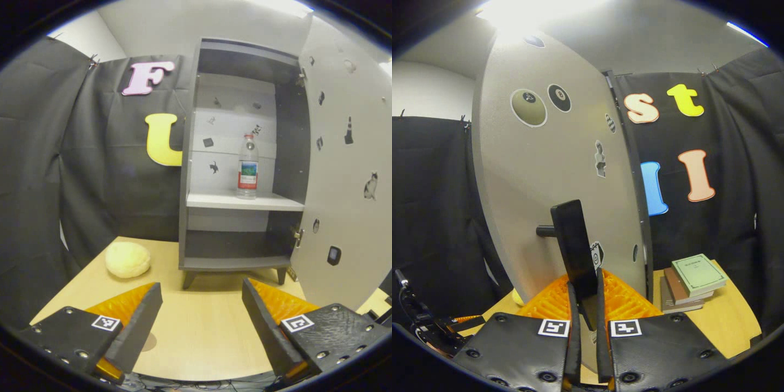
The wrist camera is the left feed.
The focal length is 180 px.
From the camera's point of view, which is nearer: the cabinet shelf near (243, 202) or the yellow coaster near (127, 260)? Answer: cabinet shelf
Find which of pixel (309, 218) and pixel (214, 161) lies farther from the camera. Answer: pixel (214, 161)
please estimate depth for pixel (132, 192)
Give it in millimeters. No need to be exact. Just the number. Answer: 870
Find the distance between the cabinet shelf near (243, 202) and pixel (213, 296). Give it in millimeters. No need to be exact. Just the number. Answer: 379
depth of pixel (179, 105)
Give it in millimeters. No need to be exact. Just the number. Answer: 838
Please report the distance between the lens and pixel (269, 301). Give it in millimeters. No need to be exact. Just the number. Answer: 95
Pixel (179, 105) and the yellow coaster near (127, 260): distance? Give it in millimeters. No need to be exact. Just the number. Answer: 892
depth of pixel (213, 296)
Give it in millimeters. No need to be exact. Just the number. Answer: 506
